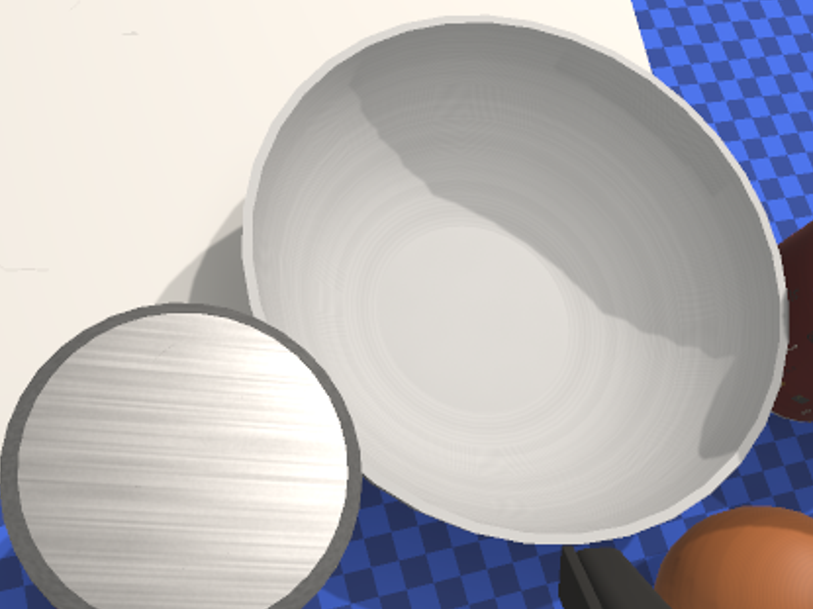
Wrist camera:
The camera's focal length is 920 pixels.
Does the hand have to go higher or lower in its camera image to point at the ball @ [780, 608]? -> down
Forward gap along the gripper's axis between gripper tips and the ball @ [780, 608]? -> roughly 4.5 inches
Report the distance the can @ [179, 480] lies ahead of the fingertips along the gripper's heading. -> roughly 2.4 inches
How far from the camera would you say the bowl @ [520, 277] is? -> roughly 13.4 inches
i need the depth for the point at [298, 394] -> roughly 7.7 inches
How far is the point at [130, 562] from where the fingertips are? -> roughly 2.6 inches
